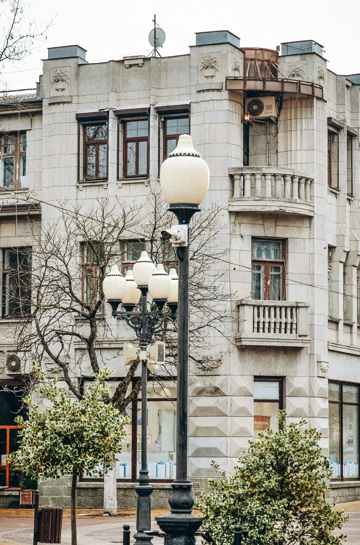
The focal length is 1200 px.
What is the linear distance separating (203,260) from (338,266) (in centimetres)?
579

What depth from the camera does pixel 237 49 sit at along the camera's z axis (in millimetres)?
35101

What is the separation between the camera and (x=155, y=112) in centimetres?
3538

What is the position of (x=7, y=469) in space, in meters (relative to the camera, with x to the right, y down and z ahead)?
(-5.35, 6.09, 37.01)

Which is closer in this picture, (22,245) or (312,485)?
(312,485)

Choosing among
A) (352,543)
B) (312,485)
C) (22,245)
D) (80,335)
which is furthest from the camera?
(22,245)

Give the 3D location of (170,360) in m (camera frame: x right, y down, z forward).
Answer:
(-0.27, 2.47, 33.49)

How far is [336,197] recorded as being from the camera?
123ft

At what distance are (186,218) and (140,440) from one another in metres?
25.0

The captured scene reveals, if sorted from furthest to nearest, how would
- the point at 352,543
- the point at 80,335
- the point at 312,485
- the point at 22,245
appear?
the point at 22,245 > the point at 80,335 > the point at 352,543 > the point at 312,485

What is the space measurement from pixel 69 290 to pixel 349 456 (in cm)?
1175

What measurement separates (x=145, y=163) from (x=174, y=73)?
2800 millimetres

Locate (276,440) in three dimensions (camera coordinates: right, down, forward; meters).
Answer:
(0.93, 1.60, 11.43)

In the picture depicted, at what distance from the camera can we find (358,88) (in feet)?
127

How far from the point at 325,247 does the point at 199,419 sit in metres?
6.62

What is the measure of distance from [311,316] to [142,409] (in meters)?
12.5

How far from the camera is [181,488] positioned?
1117 centimetres

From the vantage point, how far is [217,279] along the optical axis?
3393 cm

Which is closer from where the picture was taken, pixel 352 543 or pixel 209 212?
pixel 352 543

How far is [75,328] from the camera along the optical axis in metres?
35.5

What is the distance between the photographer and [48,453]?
11.7 meters

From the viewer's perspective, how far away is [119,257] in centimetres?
3398

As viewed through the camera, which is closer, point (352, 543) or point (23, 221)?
point (352, 543)
